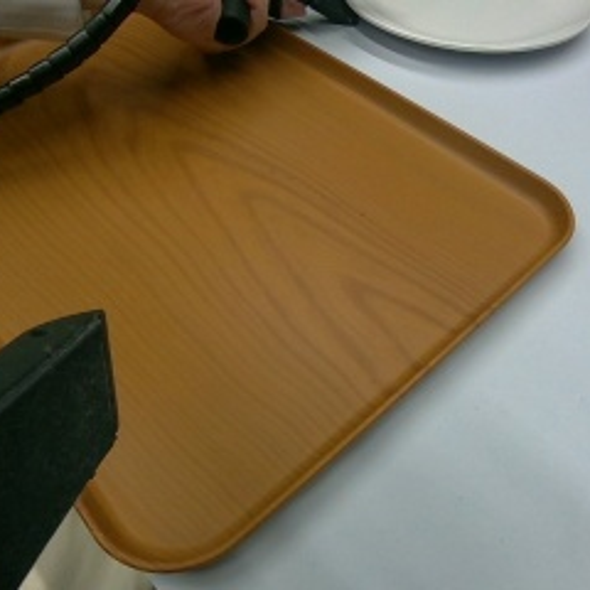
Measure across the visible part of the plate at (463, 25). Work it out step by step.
Physical span ≈ 15.7 cm
Opposite edges: (374, 25), (586, 25)
Span in pixels = 586 − 374 = 212 px
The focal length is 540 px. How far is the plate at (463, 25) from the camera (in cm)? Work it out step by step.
Distance from the camera = focal length × physical span ÷ span in pixels = 540 × 15.7 ÷ 212 = 40.0 cm
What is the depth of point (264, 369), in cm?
22.5
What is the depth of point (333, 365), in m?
0.227
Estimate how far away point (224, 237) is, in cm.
27.0
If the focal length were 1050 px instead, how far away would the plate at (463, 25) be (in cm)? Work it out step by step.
Distance from the camera = focal length × physical span ÷ span in pixels = 1050 × 15.7 ÷ 212 = 77.8 cm
